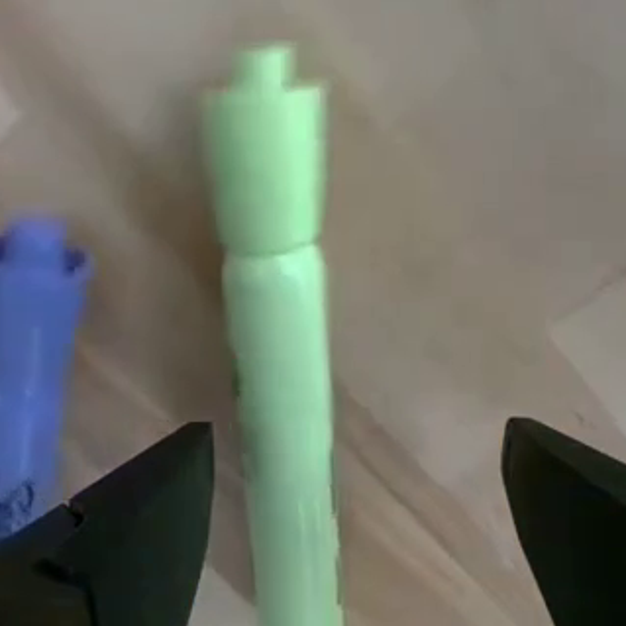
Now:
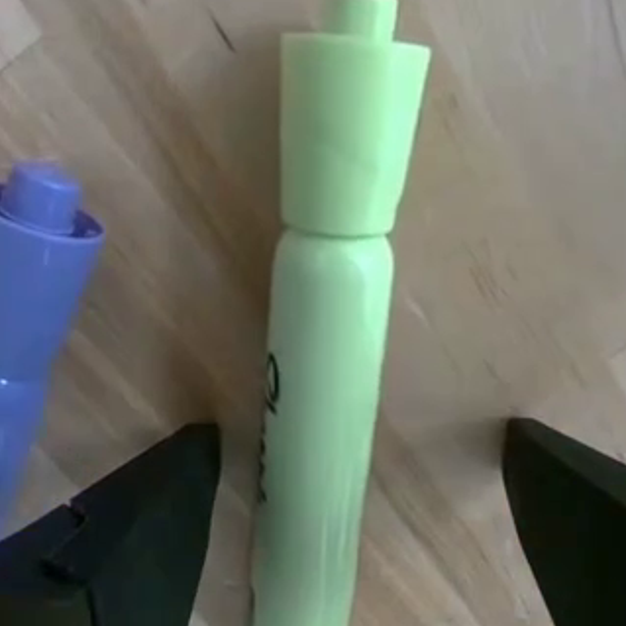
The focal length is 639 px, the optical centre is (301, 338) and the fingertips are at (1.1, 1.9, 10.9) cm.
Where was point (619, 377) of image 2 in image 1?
[561, 346]
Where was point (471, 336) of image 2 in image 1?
[413, 320]
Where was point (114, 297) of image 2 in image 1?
[111, 313]
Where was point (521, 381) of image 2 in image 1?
[469, 356]
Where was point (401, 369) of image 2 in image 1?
[355, 351]
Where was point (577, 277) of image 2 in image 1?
[500, 259]
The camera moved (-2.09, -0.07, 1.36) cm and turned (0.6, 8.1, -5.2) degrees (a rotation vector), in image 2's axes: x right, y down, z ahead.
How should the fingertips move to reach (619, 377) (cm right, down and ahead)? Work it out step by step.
Match in image 1: (561, 346)
Lens distortion: small
With the camera's turn undone = (561, 346) rotated by (-0.6, -8.1, 5.2) degrees = (459, 371)
Disparity in x = 459 - 619 = -160 px
Pixels from centre = 459 - 301 = 158 px
Depth = (focal length * move right - pixels from centre * move ahead) / disparity = (639 * (-2.09) - 158 * 1.36) / (-160) = (-1335.51 - 214.88) / (-160) = -1550.39 / (-160) = 9.7 cm
Right of the camera = (x - centre x) * depth / focal length = (619 - 301) * 9.7 / 639 = 4.8 cm
Down from the camera = (y - centre y) * depth / focal length = (377 - 338) * 9.7 / 639 = 0.6 cm
From the fingertips = (right, down, depth) - fingertips = (4.8, 0.6, 9.7) - (1.1, 1.9, 10.9) = (3.7, -1.3, -1.2) cm
Between the fingers? maybe
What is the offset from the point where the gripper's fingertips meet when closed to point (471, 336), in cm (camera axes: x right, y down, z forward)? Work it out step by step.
Match in image 1: (413, 320)
Lens distortion: small
With the camera's turn undone = (413, 320) rotated by (-0.6, -8.1, 5.2) degrees = (322, 333)
Disparity in x = 322 - 471 = -149 px
Pixels from centre = 322 - 301 = 21 px
Depth = (focal length * move right - pixels from centre * move ahead) / disparity = (639 * (-2.09) - 21 * 1.36) / (-149) = (-1335.51 - 28.56) / (-149) = -1364.07 / (-149) = 9.2 cm
Right of the camera = (x - centre x) * depth / focal length = (471 - 301) * 9.2 / 639 = 2.4 cm
Down from the camera = (y - centre y) * depth / focal length = (336 - 338) * 9.2 / 639 = 0.0 cm
From the fingertips = (right, down, depth) - fingertips = (2.4, 0.0, 9.2) - (1.1, 1.9, 10.9) = (1.3, -1.9, -1.7) cm
Between the fingers? no
